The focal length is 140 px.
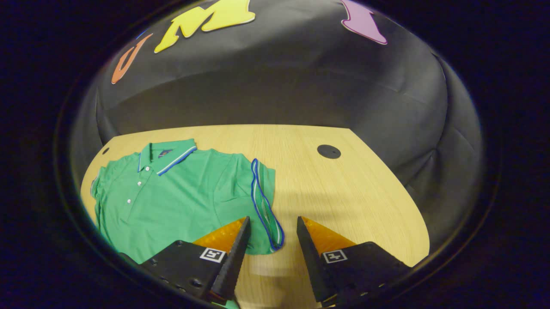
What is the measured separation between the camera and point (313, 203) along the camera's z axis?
17.4cm

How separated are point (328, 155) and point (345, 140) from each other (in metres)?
0.10

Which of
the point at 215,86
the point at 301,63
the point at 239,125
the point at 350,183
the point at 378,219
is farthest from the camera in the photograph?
the point at 239,125

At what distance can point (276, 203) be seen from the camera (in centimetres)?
17.4

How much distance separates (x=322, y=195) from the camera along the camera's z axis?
0.19 meters

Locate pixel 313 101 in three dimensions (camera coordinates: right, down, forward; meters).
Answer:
(0.094, -0.163, 0.311)

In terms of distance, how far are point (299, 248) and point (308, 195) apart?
0.09m

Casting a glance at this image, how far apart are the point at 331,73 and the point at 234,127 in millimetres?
293

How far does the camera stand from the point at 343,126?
0.37m

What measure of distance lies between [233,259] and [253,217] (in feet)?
0.30

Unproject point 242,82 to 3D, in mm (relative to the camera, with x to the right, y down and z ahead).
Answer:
(-78, -201, 266)

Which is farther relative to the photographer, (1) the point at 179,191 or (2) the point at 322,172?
(2) the point at 322,172

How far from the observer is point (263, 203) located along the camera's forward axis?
0.17 meters

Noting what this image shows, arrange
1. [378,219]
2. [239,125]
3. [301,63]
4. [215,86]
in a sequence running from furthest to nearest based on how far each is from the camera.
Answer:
[239,125]
[215,86]
[301,63]
[378,219]

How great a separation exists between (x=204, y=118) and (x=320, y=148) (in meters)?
0.32

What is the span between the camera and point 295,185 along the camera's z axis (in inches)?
7.85

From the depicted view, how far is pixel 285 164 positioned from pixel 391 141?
1.192ft

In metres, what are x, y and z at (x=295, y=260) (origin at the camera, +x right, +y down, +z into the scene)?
(0.021, 0.128, 0.110)

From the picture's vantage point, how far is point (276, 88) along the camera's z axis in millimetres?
284

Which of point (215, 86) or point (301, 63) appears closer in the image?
point (301, 63)

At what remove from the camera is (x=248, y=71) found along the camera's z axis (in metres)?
0.24

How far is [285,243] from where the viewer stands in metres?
0.13

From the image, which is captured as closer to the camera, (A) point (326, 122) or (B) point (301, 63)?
(B) point (301, 63)
